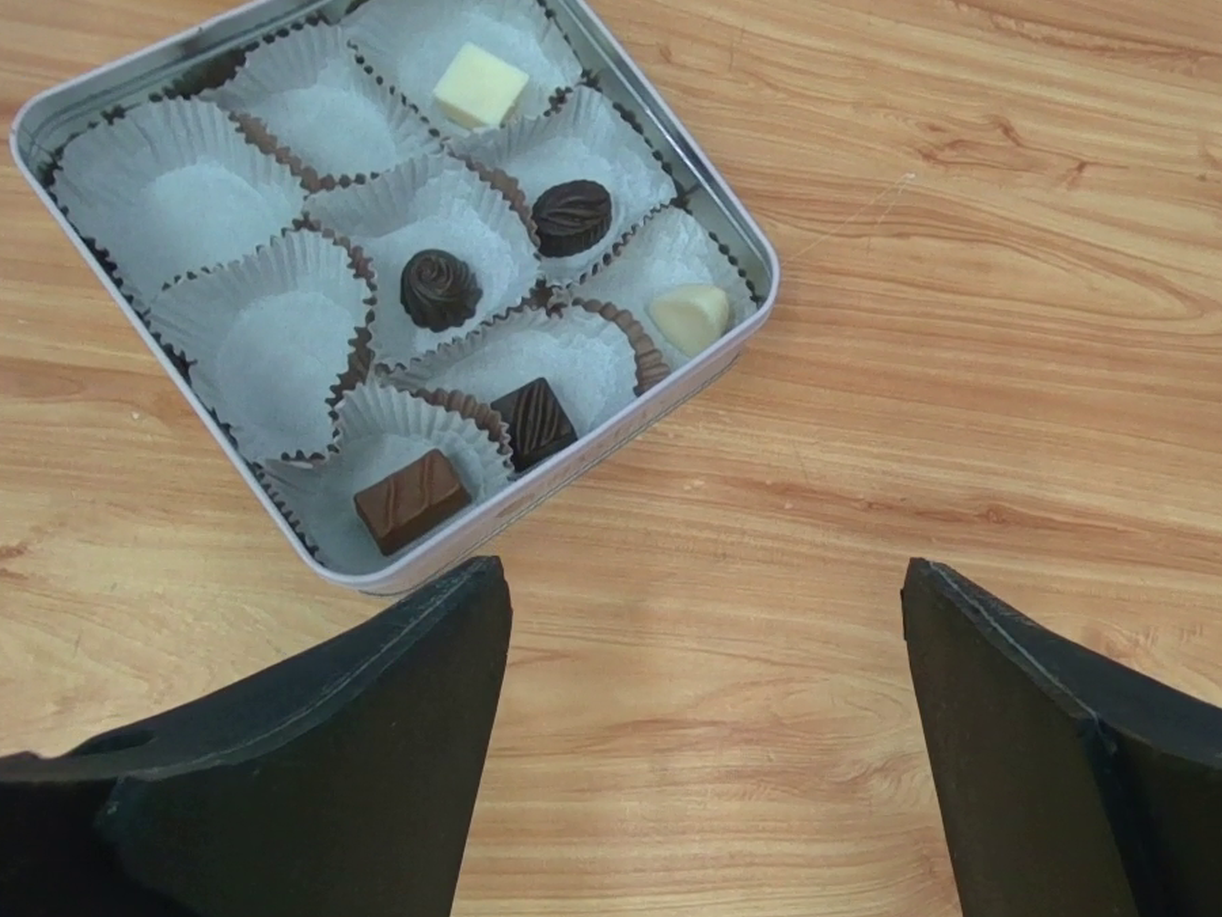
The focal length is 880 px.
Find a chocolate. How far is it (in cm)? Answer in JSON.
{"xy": [416, 496], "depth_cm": 29.5}
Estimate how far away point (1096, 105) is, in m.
0.419
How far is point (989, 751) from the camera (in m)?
0.101
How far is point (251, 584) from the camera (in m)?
0.300
